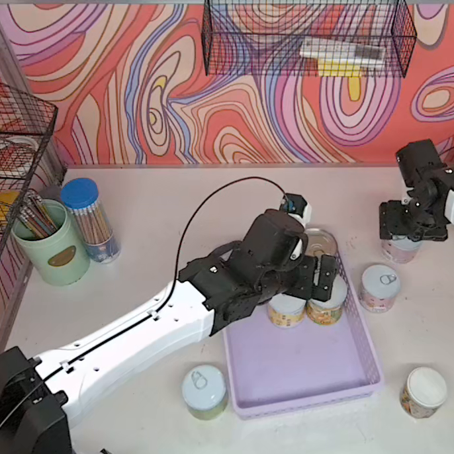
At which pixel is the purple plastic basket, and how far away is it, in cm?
(272, 368), 90.3 cm
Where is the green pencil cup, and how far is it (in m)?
(47, 237), 0.915 m
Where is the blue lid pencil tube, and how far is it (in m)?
(81, 196), 0.907 m
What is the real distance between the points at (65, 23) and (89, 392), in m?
0.795
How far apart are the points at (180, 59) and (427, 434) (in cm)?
87.2
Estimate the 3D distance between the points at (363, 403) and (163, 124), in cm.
75.5
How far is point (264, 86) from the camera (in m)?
1.098
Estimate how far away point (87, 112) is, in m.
1.130
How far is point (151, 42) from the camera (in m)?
1.008
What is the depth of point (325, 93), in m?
1.114
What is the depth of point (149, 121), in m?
1.162
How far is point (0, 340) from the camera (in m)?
0.984
